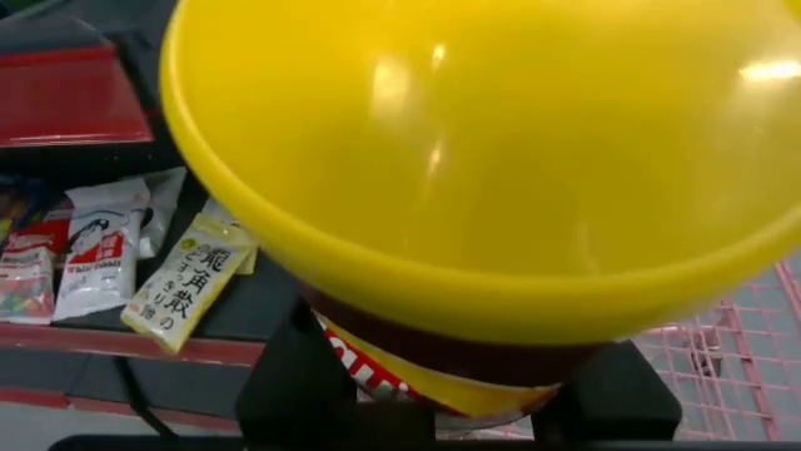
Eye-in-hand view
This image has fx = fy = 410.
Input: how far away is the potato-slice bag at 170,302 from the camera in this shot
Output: 56 cm
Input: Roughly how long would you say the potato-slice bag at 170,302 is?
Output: 18 cm
